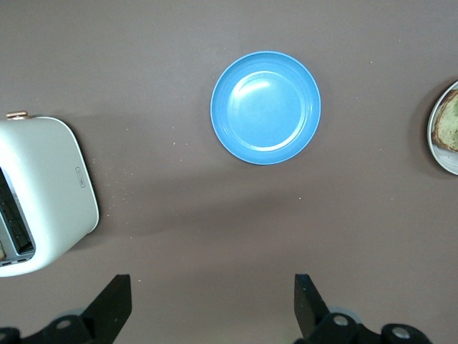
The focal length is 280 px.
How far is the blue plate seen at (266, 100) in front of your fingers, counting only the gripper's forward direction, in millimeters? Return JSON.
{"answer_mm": 357}
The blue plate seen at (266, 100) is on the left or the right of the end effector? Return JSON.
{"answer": "right"}
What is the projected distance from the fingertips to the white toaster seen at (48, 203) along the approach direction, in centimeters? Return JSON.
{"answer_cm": 23.3}
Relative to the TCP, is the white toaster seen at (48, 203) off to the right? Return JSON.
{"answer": false}
